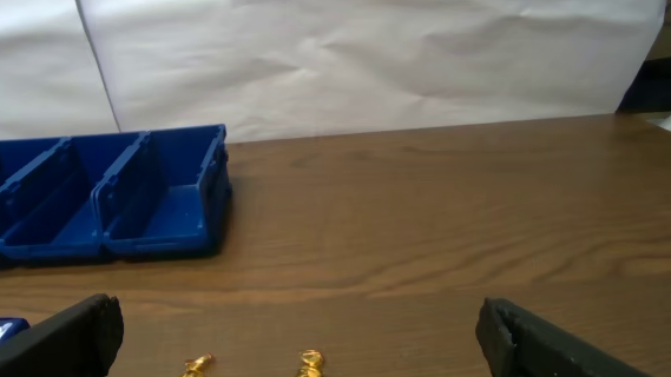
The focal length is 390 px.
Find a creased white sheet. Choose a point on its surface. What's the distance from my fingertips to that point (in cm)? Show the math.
Where the fingertips would meet: pixel (304, 300), depth: about 9.9 cm
Creased white sheet: pixel (285, 52), depth: about 54.0 cm
Forward = object depth - fingertip depth = 54.0 - 9.9 = 44.1 cm
Right of the fingertips: about -2.5 cm
Down from the fingertips: about -21.2 cm
Total distance = sqrt(forward^2 + right^2 + down^2) = sqrt(44.1^2 + (-2.5)^2 + (-21.2)^2) = 49.0 cm
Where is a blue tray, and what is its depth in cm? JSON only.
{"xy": [120, 199], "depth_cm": 38.2}
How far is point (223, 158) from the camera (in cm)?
44.0
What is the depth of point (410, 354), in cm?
27.5
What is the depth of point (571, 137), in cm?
56.6
